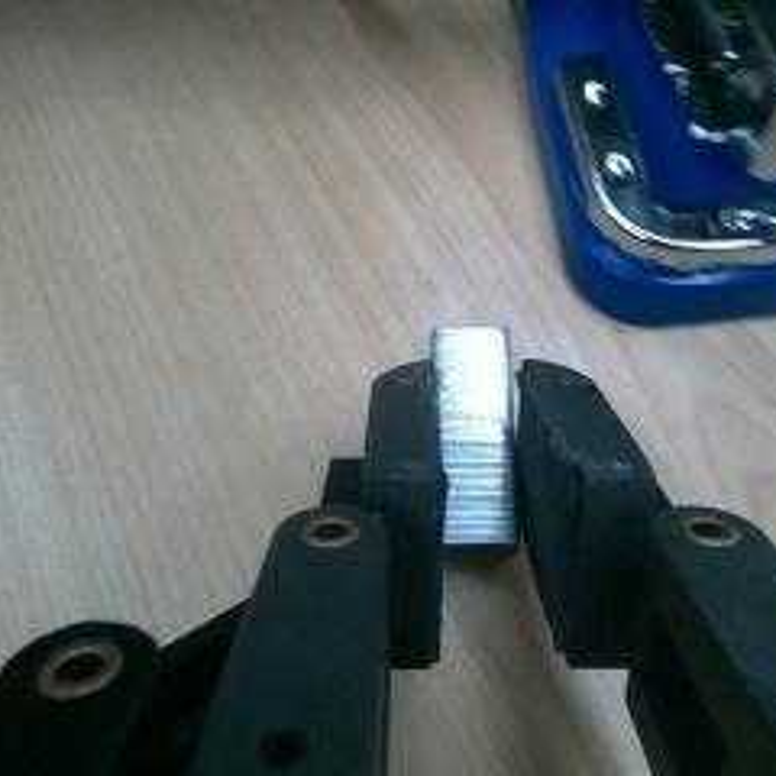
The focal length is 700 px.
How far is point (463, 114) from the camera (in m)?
0.15
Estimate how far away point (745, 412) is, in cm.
11.8
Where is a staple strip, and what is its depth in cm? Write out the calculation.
Position in the image: (473, 428)
Edge pixels: (471, 327), (475, 543)
Size in pixels = √((475 - 471)² + (543 - 327)²) = 216 px
True size ≈ 3.1 cm
Depth = focal length × true size / size in pixels = 700 × 3.1 / 216 = 10.0 cm
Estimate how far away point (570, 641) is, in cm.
7.7
